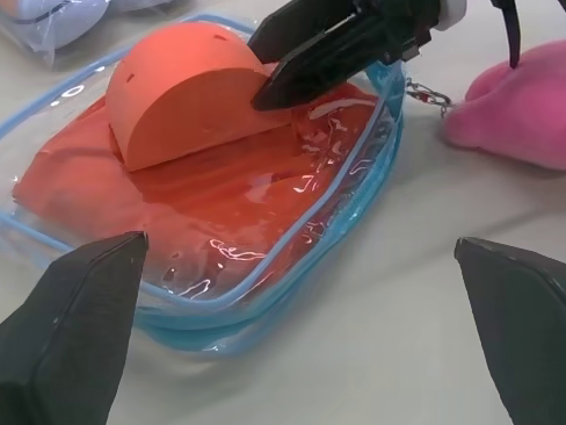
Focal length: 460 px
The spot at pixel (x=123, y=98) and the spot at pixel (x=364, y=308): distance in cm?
14.9
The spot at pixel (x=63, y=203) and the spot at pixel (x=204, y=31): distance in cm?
10.5
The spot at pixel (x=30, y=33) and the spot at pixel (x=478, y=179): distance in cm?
32.8
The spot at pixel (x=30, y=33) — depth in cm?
33.5
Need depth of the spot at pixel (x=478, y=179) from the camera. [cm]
26.2
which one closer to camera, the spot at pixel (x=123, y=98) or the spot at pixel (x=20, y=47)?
spot at pixel (x=123, y=98)
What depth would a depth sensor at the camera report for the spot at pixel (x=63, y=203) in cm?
21.0
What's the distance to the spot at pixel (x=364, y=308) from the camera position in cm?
21.3
